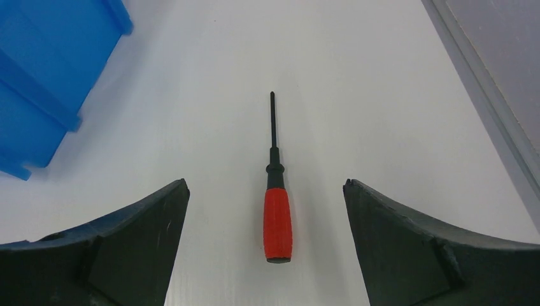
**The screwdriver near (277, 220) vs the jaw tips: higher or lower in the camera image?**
Lower.

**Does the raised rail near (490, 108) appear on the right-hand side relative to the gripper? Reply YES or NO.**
YES.

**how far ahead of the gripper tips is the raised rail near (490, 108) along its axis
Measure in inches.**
5.2 inches.

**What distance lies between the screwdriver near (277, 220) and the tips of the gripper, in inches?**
2.7 inches.

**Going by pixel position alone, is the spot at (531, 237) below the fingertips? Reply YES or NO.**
YES.

